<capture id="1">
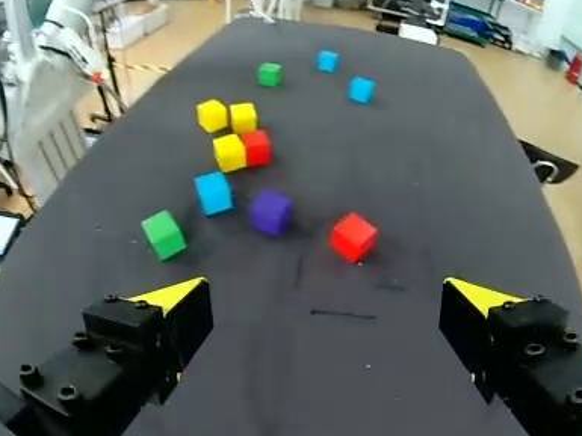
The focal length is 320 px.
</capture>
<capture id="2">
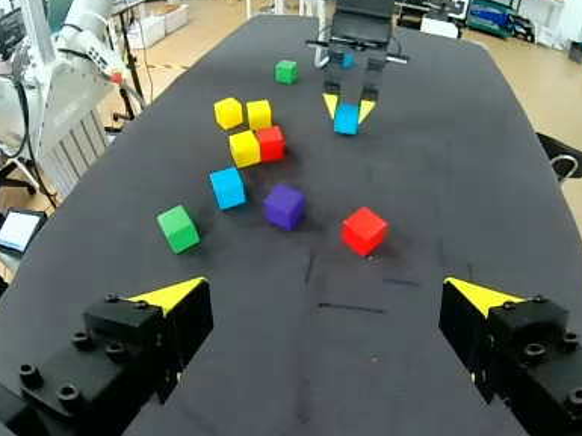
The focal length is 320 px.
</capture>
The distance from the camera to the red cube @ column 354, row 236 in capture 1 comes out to 0.29 m.
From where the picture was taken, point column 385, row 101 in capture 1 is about 0.49 m away.
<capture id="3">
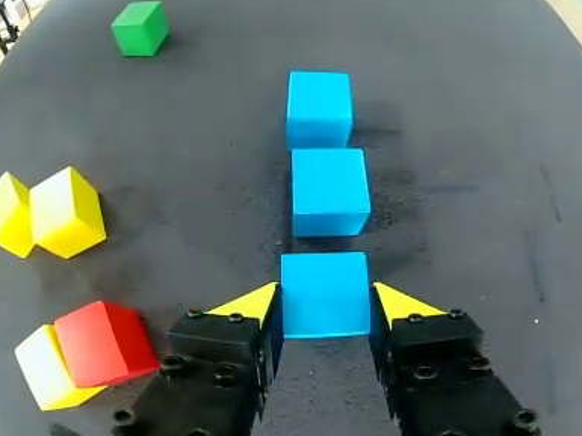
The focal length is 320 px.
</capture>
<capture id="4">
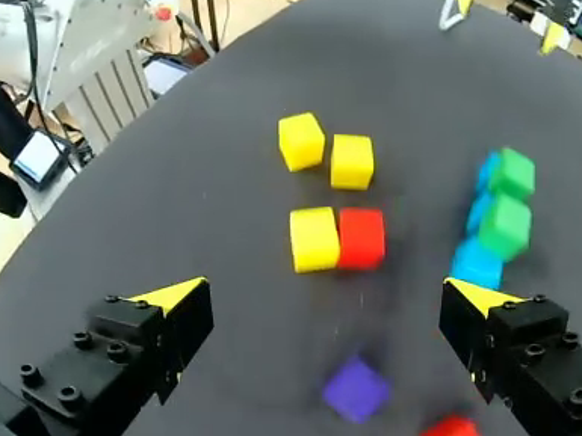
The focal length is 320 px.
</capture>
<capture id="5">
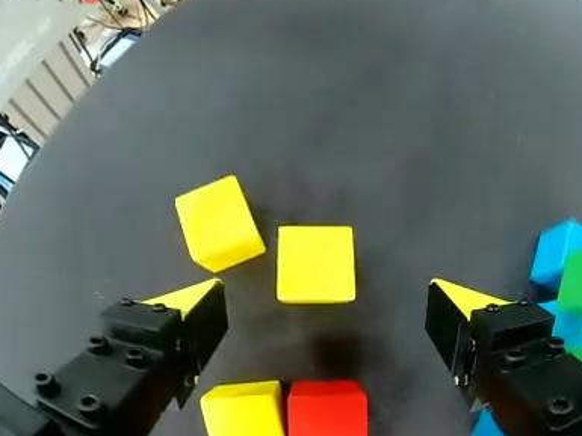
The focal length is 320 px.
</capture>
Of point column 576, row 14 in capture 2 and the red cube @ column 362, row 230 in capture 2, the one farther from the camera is point column 576, row 14 in capture 2.
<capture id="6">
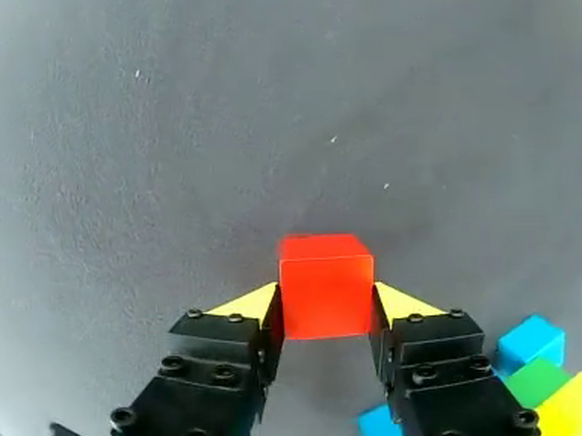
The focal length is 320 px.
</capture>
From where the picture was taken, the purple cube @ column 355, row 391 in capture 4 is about 0.16 m away.
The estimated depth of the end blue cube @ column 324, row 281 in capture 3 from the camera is 0.12 m.
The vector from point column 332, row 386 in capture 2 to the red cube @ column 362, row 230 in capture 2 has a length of 0.14 m.
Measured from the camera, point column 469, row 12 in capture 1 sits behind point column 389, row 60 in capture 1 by 2.34 m.
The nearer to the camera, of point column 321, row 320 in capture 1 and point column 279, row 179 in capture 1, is point column 321, row 320 in capture 1.
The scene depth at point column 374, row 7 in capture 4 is 0.42 m.
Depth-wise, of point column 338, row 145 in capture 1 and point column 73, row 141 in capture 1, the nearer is point column 338, row 145 in capture 1.
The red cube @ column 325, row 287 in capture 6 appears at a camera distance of 0.10 m.
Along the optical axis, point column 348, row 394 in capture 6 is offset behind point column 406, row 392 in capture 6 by 0.08 m.
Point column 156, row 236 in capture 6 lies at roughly 0.13 m from the camera.
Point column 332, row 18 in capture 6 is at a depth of 0.12 m.
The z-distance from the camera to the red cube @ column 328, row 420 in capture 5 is 0.10 m.
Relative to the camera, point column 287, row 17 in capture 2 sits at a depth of 0.78 m.
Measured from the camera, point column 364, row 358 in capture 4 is 0.20 m away.
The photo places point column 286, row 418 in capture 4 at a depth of 0.18 m.
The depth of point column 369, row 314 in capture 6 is 0.10 m.
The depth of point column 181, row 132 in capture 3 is 0.17 m.
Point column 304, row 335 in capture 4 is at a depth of 0.21 m.
